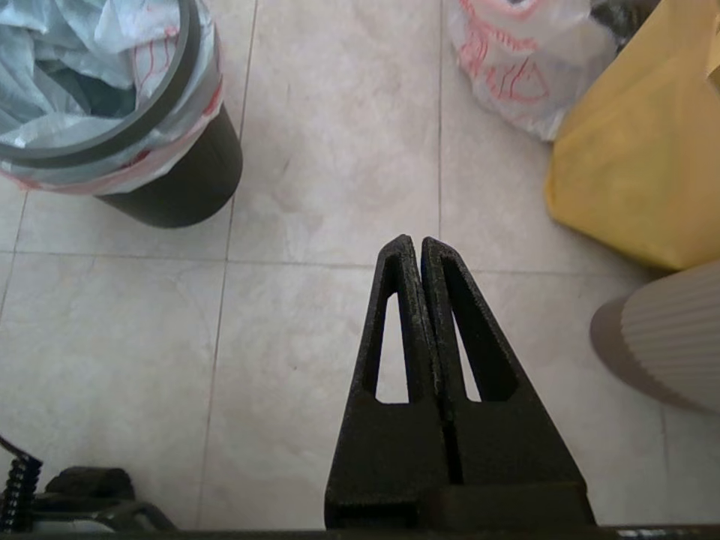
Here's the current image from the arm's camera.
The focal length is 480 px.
How far is it from the spot at x=684, y=213 over to the spot at x=590, y=214, in cm?
14.0 centimeters.
How far is it from the spot at x=330, y=214 over to the spot at x=236, y=284, in cm?
16.5 centimeters.
How far is it from the spot at x=337, y=341 over to the spot at x=393, y=190, in cm?
23.1 centimeters.
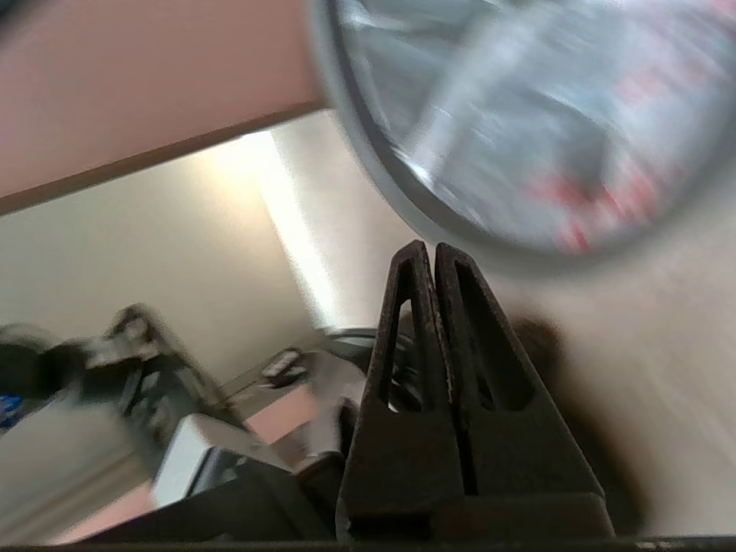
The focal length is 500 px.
How far is it from the spot at x=305, y=154 over to the spot at x=573, y=391, in cm?
72.0 centimeters.
How far is it from the spot at x=36, y=153 over to the spot at x=547, y=320, in cm?
68.4 centimeters.
How far is it from the spot at x=75, y=31 over to the spot at x=135, y=126, in cm?
13.0 centimeters.
